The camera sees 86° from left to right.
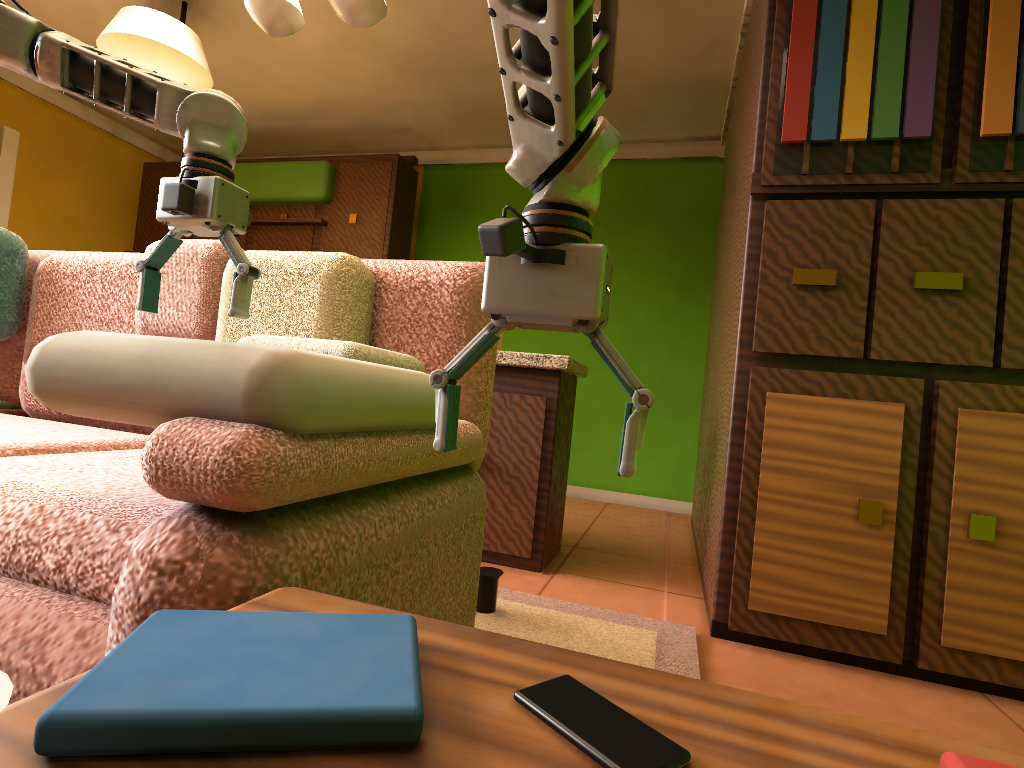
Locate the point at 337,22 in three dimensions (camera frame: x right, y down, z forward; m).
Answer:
(-1.041, -2.157, 3.276)

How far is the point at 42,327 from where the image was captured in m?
1.835

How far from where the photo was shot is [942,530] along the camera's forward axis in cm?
161.6

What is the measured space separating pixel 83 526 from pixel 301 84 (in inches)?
162.55

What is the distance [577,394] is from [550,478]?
2.130 m

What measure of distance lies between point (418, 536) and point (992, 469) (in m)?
1.656

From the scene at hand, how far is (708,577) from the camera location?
2.075 metres

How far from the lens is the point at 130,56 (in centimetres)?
296.7

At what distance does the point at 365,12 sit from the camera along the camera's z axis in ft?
7.171

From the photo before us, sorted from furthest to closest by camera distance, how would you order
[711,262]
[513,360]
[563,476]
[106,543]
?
[711,262]
[563,476]
[513,360]
[106,543]

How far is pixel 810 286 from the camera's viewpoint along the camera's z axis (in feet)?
5.750

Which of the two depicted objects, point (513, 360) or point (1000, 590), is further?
point (513, 360)

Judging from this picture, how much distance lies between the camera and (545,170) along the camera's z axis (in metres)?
0.438

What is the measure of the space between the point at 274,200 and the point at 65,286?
2.823 meters

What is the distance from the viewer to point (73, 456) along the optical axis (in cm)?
115.3

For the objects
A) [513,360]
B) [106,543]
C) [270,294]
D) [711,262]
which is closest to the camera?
[106,543]

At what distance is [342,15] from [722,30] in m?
2.061

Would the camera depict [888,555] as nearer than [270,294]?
No

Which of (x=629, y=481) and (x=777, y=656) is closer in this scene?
(x=777, y=656)

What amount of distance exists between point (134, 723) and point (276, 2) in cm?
271.0

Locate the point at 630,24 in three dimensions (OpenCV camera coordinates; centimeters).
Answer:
(65.7, -199.2, 304.2)

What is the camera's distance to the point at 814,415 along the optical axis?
171.6 cm

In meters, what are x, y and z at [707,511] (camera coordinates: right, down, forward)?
(0.859, 0.560, 2.412)
